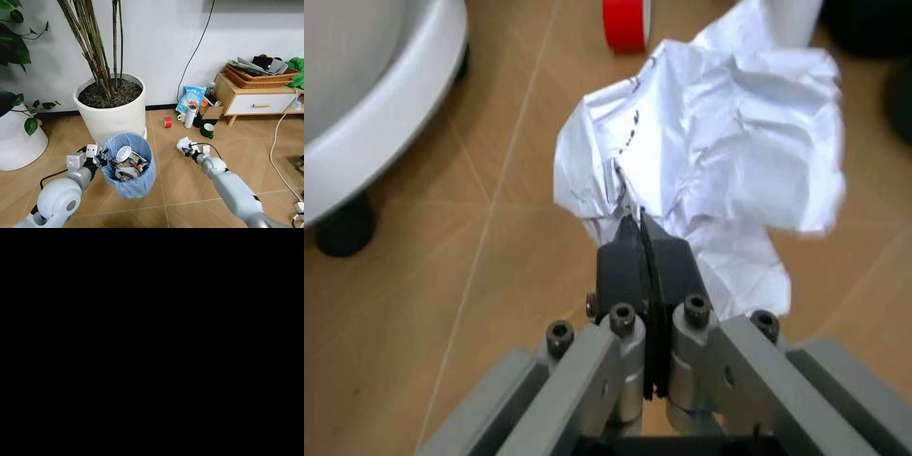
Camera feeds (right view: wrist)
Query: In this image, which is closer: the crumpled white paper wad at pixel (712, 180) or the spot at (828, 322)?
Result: the crumpled white paper wad at pixel (712, 180)
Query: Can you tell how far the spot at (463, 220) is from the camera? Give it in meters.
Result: approximately 0.376 meters
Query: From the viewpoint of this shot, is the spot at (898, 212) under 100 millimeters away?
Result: no
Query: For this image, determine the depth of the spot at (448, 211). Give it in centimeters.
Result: approximately 38.7 centimeters
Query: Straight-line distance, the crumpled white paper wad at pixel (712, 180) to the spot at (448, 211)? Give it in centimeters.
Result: approximately 34.7 centimeters
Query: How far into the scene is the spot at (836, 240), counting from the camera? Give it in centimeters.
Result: approximately 28.4 centimeters
